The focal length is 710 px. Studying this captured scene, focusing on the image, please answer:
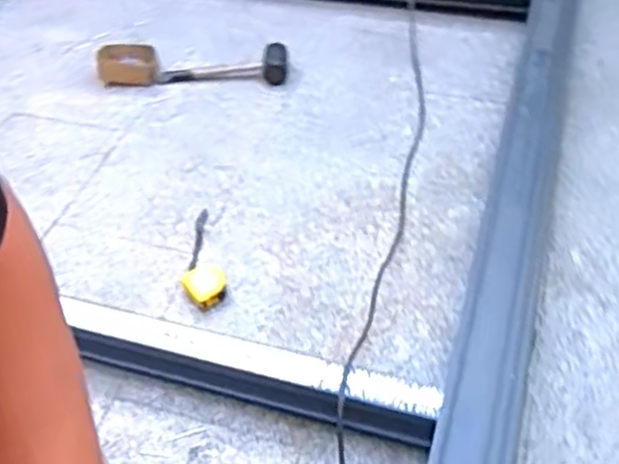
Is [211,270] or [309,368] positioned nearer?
[309,368]

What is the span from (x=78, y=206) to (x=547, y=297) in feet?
2.887

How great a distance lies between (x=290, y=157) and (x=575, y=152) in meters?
0.569

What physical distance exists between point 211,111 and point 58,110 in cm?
35.5

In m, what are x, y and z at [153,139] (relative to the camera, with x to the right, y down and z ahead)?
(-0.333, -0.196, 1.504)

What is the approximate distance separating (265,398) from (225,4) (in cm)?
126.4

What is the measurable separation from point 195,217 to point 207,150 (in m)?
0.194

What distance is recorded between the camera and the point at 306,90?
163.4 centimetres

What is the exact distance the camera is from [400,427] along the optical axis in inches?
37.91

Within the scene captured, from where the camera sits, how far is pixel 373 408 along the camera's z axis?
0.956 m

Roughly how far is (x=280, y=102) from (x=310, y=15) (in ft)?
1.274

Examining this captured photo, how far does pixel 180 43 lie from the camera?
176.9 cm

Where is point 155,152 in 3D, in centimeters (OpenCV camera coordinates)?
(-32.0, -16.5, 147.4)

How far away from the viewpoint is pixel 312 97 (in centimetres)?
161.0

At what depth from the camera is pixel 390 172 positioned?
4.660 ft

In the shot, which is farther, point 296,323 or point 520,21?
point 520,21

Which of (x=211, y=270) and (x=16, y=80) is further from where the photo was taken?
(x=16, y=80)

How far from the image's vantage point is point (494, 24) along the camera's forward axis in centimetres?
174.1

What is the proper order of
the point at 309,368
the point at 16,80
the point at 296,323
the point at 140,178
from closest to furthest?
the point at 309,368
the point at 296,323
the point at 140,178
the point at 16,80

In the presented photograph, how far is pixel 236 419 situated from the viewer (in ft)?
3.415

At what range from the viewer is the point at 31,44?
1.832m

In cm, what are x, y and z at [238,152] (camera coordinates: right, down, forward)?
(-14.6, -16.4, 146.0)

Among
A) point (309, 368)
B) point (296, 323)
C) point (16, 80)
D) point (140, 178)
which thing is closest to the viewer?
point (309, 368)
